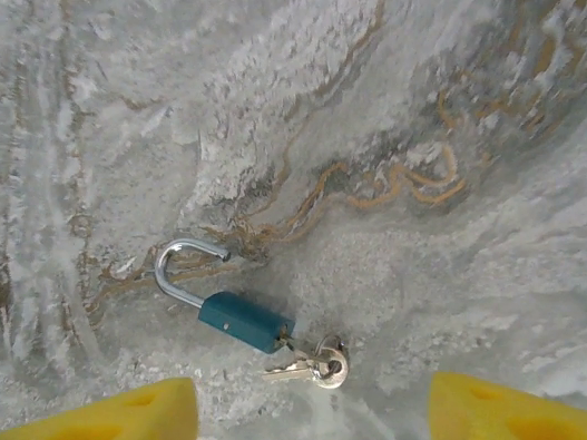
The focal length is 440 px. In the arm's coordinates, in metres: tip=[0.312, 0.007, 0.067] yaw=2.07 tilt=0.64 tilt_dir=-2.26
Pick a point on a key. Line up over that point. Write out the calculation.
Key: at (297, 369)
Where the gripper would land: (356, 360)
Offset right in the image ≈ -0.020 m
Offset up in the image ≈ -0.004 m
Image right, in the arm's axes = (cos(yaw), sin(yaw)) = (cos(2.07), sin(2.07)) = (-0.479, 0.878)
Image up, in the arm's axes = (-sin(yaw), cos(yaw)) = (-0.878, -0.479)
Move = offset right * image right + offset up * image up = -0.020 * (-0.479, 0.878) + (-0.004) * (-0.878, -0.479) = (0.013, -0.016) m
New position = tip + move = (0.312, 0.007) + (0.013, -0.016) = (0.325, -0.009) m
Distance to move = sqrt(0.013^2 + (-0.016)^2) = 0.021 m
Lined up before the move (within 0.02 m)? 0.021 >= 0.02, so no
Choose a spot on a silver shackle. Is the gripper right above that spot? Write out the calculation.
Silver shackle: at (162, 273)
Where the gripper would land: (356, 360)
Offset right in the image ≈ -0.073 m
Offset up in the image ≈ 0.031 m
Image right, in the arm's axes = (cos(yaw), sin(yaw)) = (cos(2.07), sin(2.07)) = (-0.479, 0.878)
Image up, in the arm's axes = (-sin(yaw), cos(yaw)) = (-0.878, -0.479)
Move = offset right * image right + offset up * image up = -0.073 * (-0.479, 0.878) + 0.031 * (-0.878, -0.479) = (0.008, -0.079) m
New position = tip + move = (0.312, 0.007) + (0.008, -0.079) = (0.320, -0.072) m
Distance to move = sqrt(0.008^2 + (-0.079)^2) = 0.079 m
Lined up (within 0.02 m)? 0.079 >= 0.02, so no
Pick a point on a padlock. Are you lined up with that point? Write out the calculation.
Padlock: at (242, 319)
Where the gripper would land: (356, 360)
Offset right in the image ≈ -0.031 m
Offset up in the image ≈ 0.015 m
Image right, in the arm's axes = (cos(yaw), sin(yaw)) = (cos(2.07), sin(2.07)) = (-0.479, 0.878)
Image up, in the arm's axes = (-sin(yaw), cos(yaw)) = (-0.878, -0.479)
Move = offset right * image right + offset up * image up = -0.031 * (-0.479, 0.878) + 0.015 * (-0.878, -0.479) = (0.002, -0.034) m
New position = tip + move = (0.312, 0.007) + (0.002, -0.034) = (0.314, -0.027) m
Distance to move = sqrt(0.002^2 + (-0.034)^2) = 0.034 m
Lined up (within 0.02 m)? 0.034 >= 0.02, so no
